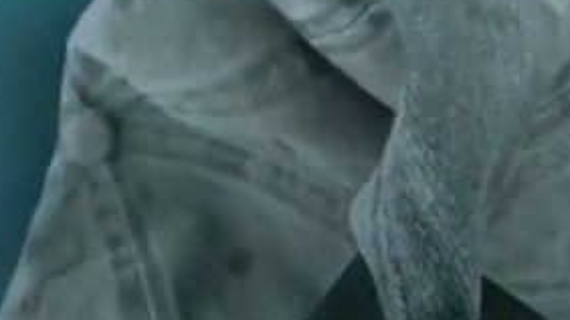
Estimate the distance between the camera and the spot at (35, 124). Reply in plain English.

Estimated at 10.4 inches.

which one closer to camera, the spot at (5, 201) or the spot at (443, 278)? Reply in plain English.

I'd say the spot at (443, 278).

How far apart, point to point, are the spot at (9, 189) and the spot at (25, 203)? Reply in plain English.

Close to 0.4 inches.

how far the spot at (467, 250) from the spot at (413, 233)
Reply in plain English.

0.3 inches

